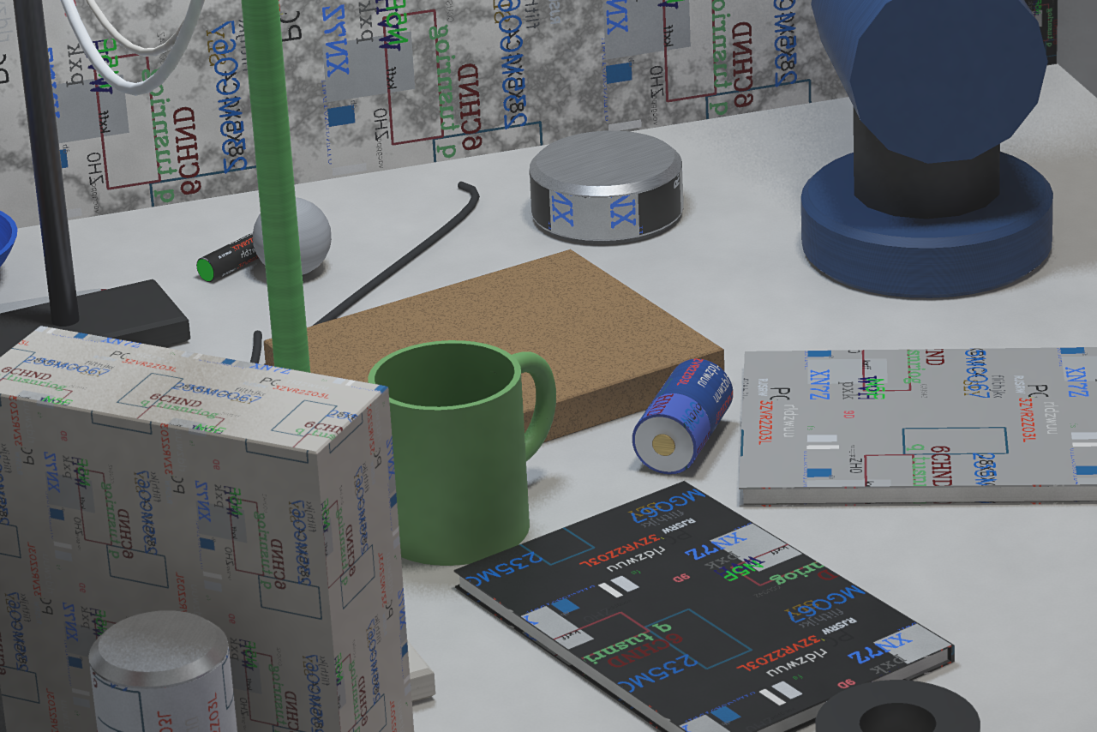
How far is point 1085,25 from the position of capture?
163.10 inches

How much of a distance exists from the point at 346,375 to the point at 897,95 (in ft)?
1.05

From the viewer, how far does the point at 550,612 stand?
163.4 centimetres

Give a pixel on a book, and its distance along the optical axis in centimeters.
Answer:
(699, 615), 162.5 centimeters

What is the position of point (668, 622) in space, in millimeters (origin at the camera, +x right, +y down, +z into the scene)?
(53, 114, 1621)

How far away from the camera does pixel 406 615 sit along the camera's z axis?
5.435 feet

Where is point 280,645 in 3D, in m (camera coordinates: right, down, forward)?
(-0.105, 0.110, 1.427)

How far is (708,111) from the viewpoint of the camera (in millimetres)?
2301

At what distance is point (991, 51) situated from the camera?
1.87 meters

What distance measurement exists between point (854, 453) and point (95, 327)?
0.42m

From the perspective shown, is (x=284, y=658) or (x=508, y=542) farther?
(x=508, y=542)

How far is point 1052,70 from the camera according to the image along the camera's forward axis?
219.6 cm

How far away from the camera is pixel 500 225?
2.03 m

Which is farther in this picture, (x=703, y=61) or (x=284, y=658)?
(x=703, y=61)

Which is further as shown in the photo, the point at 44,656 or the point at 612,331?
the point at 612,331

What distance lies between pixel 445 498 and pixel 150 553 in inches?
10.52

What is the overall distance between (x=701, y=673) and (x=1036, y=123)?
64.7cm

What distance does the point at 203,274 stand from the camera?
6.509 feet

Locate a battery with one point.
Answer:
(682, 417)
